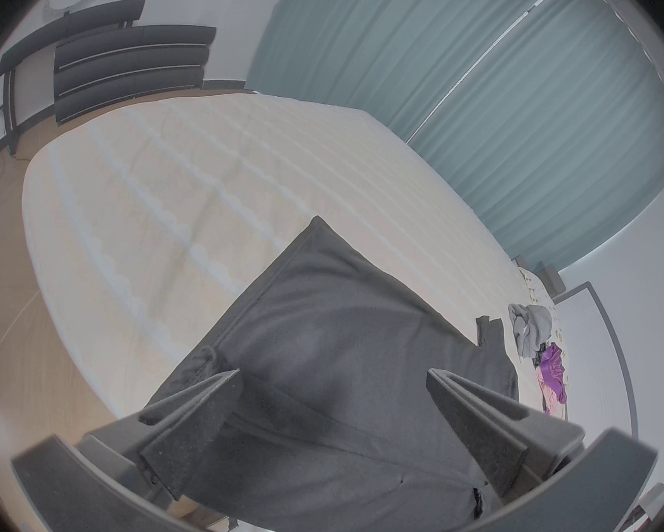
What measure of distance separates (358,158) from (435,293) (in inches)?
15.38

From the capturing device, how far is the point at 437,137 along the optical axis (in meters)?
1.174

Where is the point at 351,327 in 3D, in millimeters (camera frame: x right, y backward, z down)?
(21, -213, 66)

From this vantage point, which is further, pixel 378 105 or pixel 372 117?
pixel 378 105

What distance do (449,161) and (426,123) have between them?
12.20 inches

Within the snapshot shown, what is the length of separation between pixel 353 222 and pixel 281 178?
135mm

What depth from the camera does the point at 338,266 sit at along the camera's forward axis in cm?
24.5

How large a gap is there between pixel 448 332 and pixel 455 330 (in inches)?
0.74

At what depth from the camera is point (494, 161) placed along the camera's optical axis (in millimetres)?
1074

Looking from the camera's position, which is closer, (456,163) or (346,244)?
(346,244)

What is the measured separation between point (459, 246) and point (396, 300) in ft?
1.398

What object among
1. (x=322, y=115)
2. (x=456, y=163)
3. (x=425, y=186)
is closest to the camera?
(x=322, y=115)

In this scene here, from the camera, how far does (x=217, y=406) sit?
69 millimetres

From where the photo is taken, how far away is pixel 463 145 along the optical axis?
1124mm

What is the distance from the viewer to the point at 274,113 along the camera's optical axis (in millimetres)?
431

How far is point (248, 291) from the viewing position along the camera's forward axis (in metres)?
0.183

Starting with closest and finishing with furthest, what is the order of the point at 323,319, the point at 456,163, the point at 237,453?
the point at 237,453
the point at 323,319
the point at 456,163

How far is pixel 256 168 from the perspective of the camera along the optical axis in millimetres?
284

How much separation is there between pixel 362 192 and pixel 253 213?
243 millimetres

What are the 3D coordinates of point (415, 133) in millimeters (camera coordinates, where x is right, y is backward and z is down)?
(586, -1225, -949)

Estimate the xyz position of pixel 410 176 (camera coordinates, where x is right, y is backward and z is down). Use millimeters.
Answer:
(281, -669, -327)

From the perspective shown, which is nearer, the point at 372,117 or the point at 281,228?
the point at 281,228

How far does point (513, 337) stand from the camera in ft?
1.527
